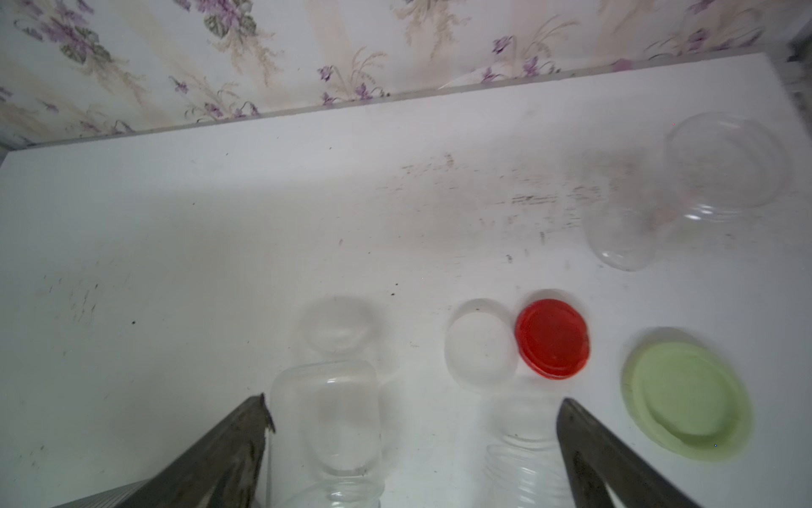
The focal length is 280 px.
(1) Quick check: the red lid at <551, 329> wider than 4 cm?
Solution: yes
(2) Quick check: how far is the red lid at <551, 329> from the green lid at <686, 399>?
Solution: 11.1 cm
